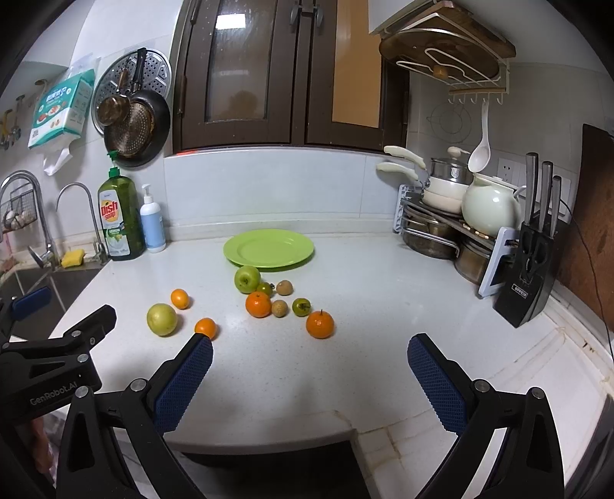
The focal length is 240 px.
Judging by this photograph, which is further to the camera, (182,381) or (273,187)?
(273,187)

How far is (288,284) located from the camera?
422 mm

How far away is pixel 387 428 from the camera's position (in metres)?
0.206

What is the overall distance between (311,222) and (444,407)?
65.9cm

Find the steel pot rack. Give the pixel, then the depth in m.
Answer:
(467,228), 0.462 m

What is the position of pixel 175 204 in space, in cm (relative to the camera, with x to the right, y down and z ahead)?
(-39.2, -17.3, 59.5)

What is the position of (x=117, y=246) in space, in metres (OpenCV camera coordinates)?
(-0.515, -0.047, 0.476)

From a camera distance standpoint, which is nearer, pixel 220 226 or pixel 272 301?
pixel 272 301

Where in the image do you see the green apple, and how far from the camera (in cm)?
(248, 279), 40.7 cm

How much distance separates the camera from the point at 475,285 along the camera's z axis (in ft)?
1.609

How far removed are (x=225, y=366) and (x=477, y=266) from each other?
57.6cm

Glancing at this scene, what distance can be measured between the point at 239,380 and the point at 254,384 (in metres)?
0.019

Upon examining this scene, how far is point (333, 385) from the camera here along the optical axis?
0.264 m

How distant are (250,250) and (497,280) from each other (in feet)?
1.977

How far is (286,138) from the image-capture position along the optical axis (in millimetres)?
641

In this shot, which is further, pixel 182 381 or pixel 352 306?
pixel 352 306

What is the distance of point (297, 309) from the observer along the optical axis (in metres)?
0.370

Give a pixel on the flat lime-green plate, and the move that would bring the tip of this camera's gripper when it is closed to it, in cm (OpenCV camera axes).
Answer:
[269, 250], offset (-10.3, -7.0, 45.4)

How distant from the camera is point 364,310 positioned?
401mm

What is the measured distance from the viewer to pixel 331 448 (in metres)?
0.204
